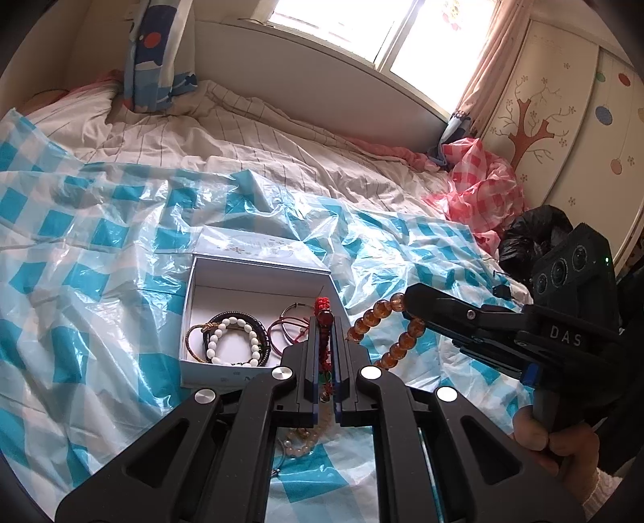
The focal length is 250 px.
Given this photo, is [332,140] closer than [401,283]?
No

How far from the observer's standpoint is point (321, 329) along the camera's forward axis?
4.59 inches

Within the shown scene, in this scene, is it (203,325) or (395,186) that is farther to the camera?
(395,186)

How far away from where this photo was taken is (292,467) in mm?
165

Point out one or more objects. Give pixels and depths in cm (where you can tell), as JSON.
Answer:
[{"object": "blue-checked plastic sheet", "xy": [101, 262]}, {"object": "black bag", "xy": [531, 233], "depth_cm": 75.2}, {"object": "open white box", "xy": [188, 310]}, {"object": "pale bead bracelet", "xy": [302, 439]}, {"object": "red cord bracelet", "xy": [324, 318]}, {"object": "amber bead bracelet", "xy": [384, 330]}]

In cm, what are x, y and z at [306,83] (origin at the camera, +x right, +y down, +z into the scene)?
(-5.7, -72.0, 81.8)

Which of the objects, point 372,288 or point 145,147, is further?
point 145,147

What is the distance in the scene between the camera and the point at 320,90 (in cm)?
85.6

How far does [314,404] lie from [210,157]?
56.6 centimetres

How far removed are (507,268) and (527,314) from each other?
0.875 metres

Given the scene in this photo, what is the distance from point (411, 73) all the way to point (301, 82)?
68.7 cm

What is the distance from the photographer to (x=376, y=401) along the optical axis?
0.069 m

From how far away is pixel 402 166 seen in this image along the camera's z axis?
3.486 feet

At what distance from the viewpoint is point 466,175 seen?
3.286 ft

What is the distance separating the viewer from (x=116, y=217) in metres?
0.294

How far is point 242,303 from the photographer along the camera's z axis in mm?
294

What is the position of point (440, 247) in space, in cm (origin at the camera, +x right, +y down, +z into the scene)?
(33.8, -4.0, 64.1)

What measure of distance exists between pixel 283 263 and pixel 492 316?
0.250m
